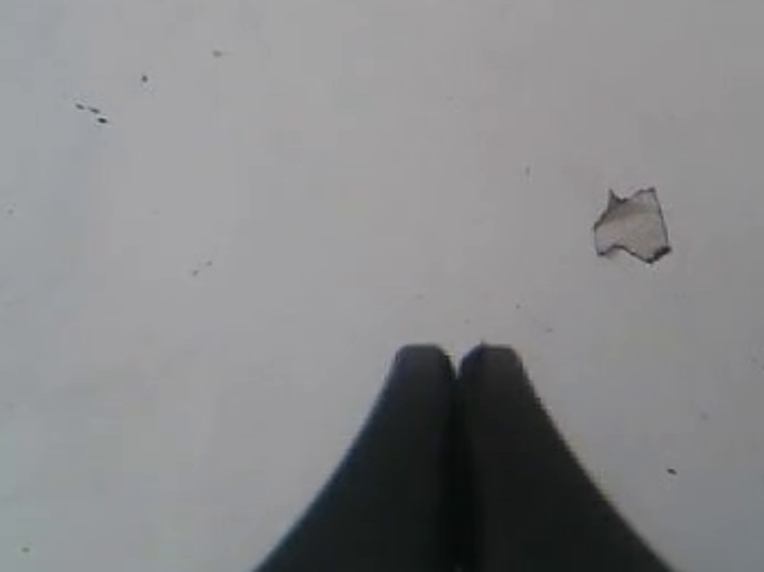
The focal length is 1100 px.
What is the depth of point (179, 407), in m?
0.243
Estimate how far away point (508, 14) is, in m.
0.322
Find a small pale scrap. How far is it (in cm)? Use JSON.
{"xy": [631, 226], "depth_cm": 29.0}
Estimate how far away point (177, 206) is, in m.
0.269
